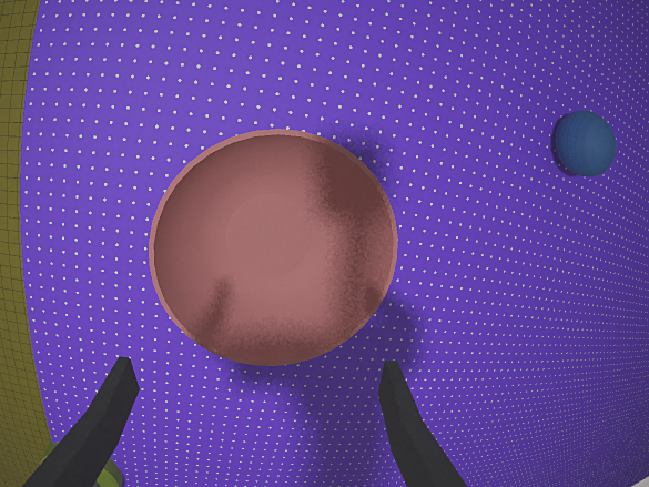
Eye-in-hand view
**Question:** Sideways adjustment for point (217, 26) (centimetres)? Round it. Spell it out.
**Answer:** three centimetres left

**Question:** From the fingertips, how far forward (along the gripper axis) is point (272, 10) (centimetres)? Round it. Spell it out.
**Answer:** seventeen centimetres

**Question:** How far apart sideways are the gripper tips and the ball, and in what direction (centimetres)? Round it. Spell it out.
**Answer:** twenty-four centimetres right

